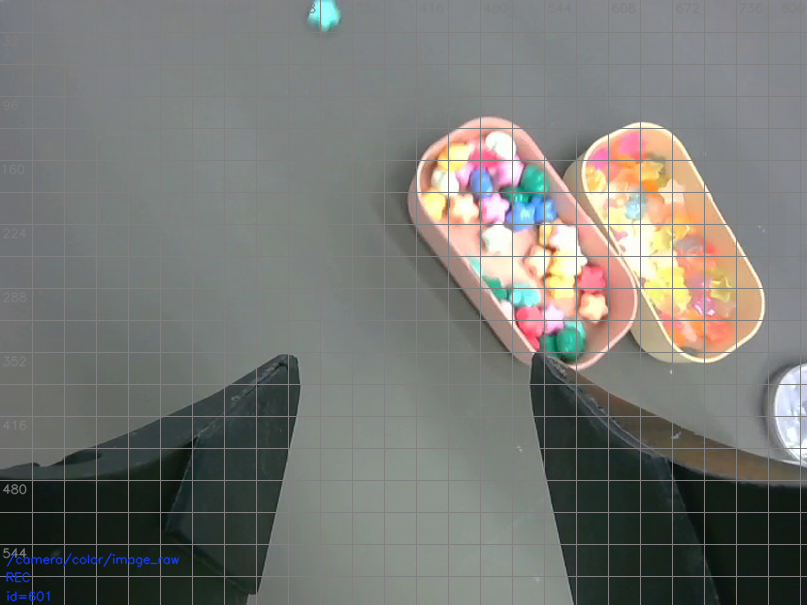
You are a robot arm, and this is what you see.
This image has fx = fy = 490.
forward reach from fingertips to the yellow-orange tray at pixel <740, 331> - 15.4 centimeters
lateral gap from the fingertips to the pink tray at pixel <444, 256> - 2.2 centimeters right
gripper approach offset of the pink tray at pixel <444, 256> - 17.7 centimeters
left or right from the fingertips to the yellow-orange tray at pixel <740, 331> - Right
